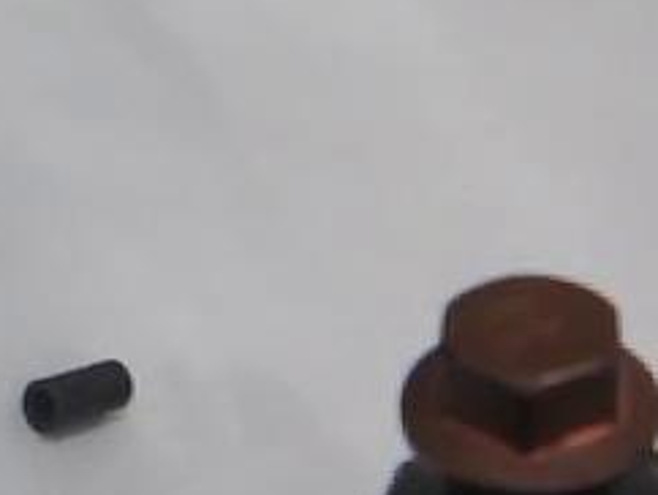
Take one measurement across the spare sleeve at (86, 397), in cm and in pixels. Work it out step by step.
True span: about 3.7 cm
Edges: (26, 416), (133, 384)
Span in pixels = sqrt((133 - 26)^2 + (416 - 384)^2) = 112 px
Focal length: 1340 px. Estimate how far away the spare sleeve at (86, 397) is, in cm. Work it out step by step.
Distance from the camera = focal length * true span / span in pixels = 1340 * 3.7 / 112 = 44.3 cm
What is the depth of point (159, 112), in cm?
58.9
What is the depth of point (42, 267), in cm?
47.8
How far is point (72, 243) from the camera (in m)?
0.50
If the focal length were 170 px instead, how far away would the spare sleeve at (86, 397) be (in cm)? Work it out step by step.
Distance from the camera = focal length * true span / span in pixels = 170 * 3.7 / 112 = 5.6 cm
